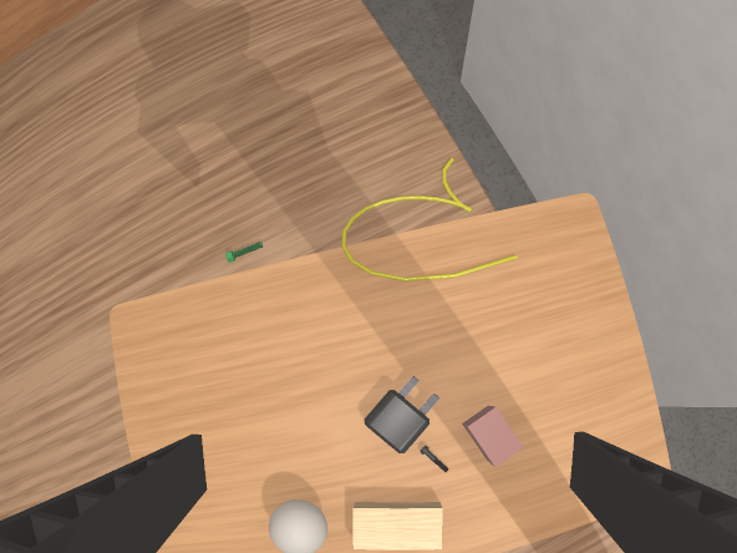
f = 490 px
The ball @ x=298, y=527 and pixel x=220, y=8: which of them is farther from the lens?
pixel x=220, y=8
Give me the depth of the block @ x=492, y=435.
35.0 cm
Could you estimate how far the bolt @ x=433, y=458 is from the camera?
37.7 cm
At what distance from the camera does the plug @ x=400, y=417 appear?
37.2 cm
